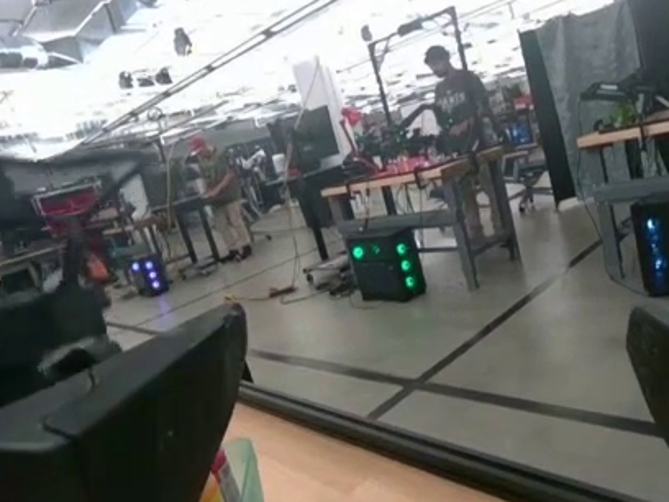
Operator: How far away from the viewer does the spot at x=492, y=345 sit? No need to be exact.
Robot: Approx. 102 in
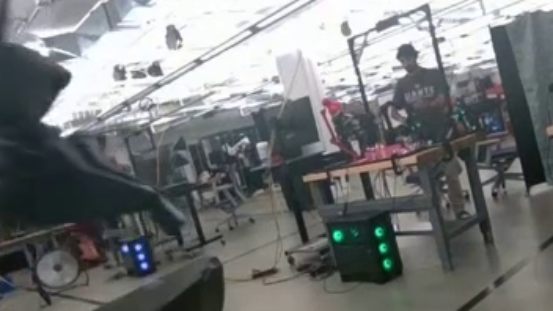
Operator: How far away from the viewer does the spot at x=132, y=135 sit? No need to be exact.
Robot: Approx. 210 in
